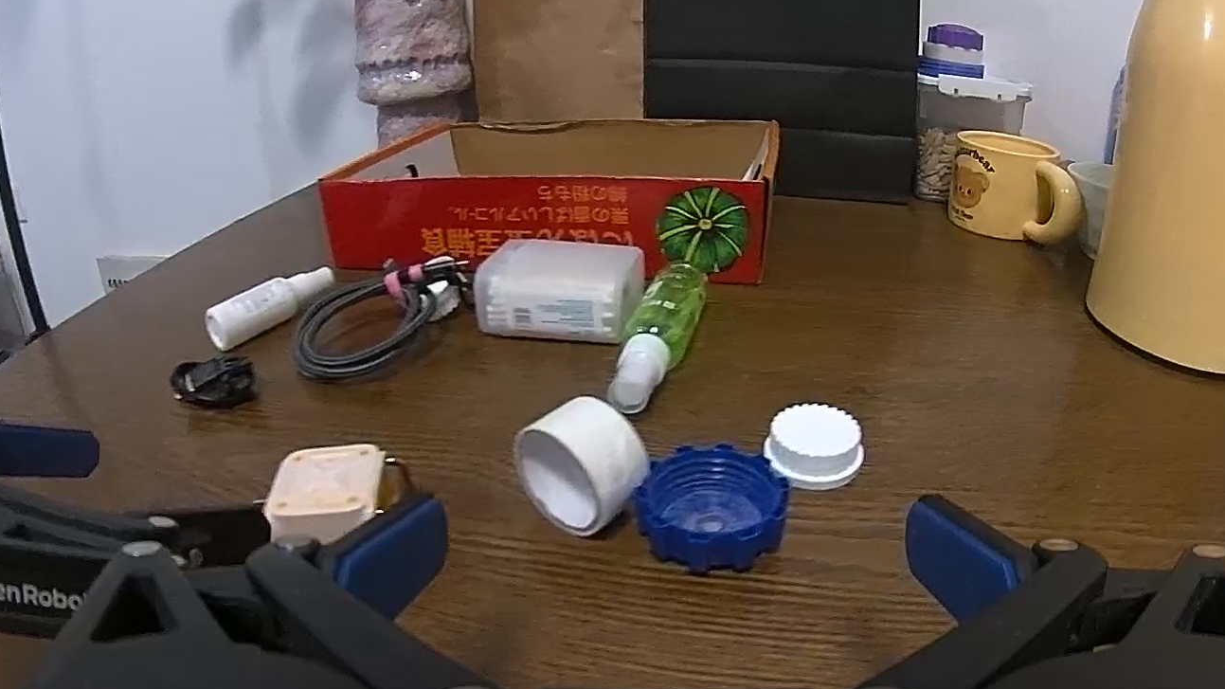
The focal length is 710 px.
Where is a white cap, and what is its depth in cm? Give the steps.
Location: (811, 445)
Edges: (764, 446), (862, 446)
Size in pixels = 862 - 764 = 98 px
Real size: about 4.0 cm
Depth = focal length * real size / size in pixels = 710 * 4.0 / 98 = 29.0 cm
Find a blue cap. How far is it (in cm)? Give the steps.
Location: (706, 506)
Edges: (634, 513), (787, 503)
Size in pixels = sqrt((787 - 634)^2 + (513 - 503)^2) = 153 px
Real size: about 5.2 cm
Depth = focal length * real size / size in pixels = 710 * 5.2 / 153 = 24.1 cm
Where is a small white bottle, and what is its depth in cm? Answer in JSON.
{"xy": [259, 309], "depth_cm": 39.0}
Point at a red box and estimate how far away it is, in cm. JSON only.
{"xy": [685, 190], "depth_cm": 43.5}
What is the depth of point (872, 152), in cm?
63.0
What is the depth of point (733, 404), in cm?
33.4
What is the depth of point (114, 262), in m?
1.06
